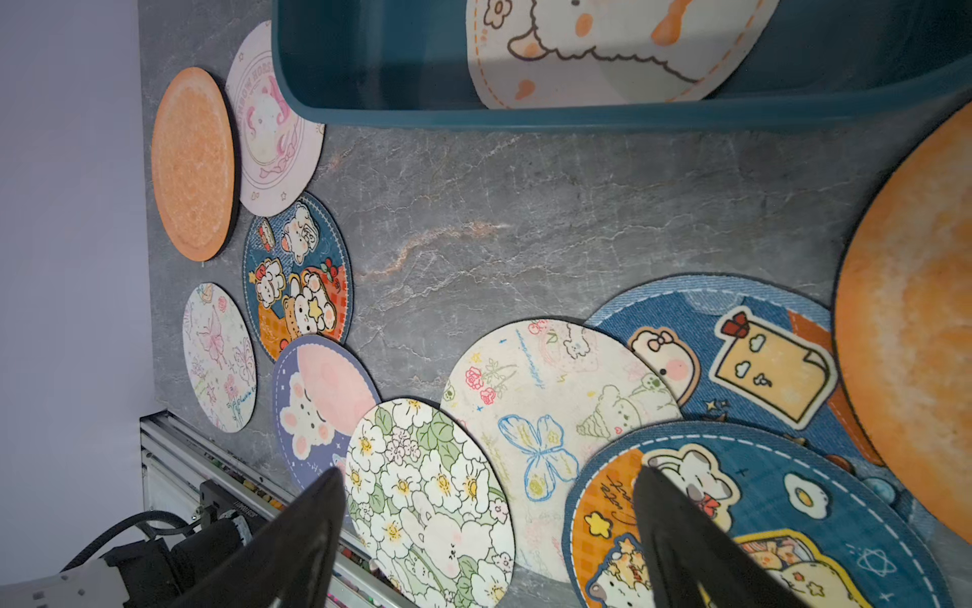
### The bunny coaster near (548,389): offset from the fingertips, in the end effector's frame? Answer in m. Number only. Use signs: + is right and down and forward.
(0.041, 0.066, 0.119)

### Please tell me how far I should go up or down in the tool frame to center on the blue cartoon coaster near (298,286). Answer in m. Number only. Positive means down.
0.056

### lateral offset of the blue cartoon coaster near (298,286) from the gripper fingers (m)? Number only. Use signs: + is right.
-0.193

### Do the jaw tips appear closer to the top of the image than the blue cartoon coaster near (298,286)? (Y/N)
N

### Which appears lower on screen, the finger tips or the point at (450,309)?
the finger tips

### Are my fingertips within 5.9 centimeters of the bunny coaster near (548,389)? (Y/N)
N

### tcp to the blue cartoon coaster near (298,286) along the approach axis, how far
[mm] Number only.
251

